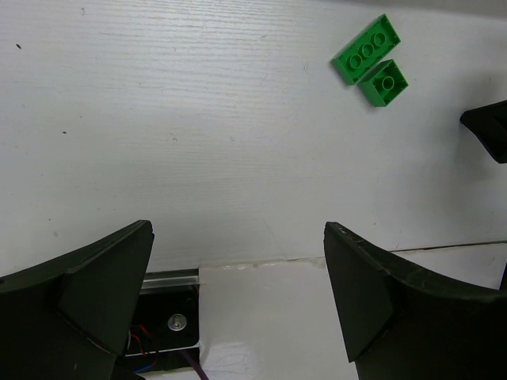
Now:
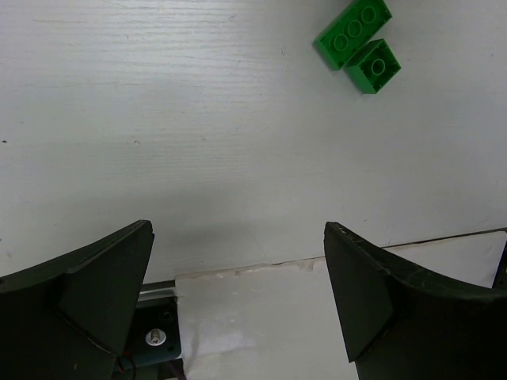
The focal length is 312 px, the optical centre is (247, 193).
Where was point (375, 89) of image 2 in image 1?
[385, 103]
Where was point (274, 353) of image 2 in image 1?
[285, 349]
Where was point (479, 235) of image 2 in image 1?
[483, 245]
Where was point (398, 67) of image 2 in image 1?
[406, 84]
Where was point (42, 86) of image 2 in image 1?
[101, 87]
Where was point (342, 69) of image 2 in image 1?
[356, 84]
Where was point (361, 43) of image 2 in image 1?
[373, 63]
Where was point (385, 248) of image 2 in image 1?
[392, 251]
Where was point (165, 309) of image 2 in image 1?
[187, 296]
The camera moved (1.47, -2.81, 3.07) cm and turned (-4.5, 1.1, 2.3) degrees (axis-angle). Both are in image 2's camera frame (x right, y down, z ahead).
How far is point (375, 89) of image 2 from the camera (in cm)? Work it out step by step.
In image 1: (385, 103)
Lens distortion: small
Without the rotation = (385, 103) rotated by (4.5, -1.1, -2.3) degrees = (377, 71)
Disparity in y = 71 - 89 = -18 px
Pixels from centre = 71 - 193 = -122 px
Depth = (focal length * move down - pixels from centre * move ahead) / disparity = (312 * (-2.81) - (-122) * 3.07) / (-18) = (-876.72 - (-374.54)) / (-18) = -502.18 / (-18) = 27.9 cm
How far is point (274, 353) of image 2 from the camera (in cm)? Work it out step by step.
In image 1: (285, 349)
Lens distortion: small
Without the rotation = (285, 349) rotated by (4.5, -1.1, -2.3) degrees = (283, 318)
Disparity in y = 318 - 353 = -35 px
Pixels from centre = 318 - 193 = 125 px
Depth = (focal length * move down - pixels from centre * move ahead) / disparity = (312 * (-2.81) - 125 * 3.07) / (-35) = (-876.72 - 383.75) / (-35) = -1260.47 / (-35) = 36.0 cm
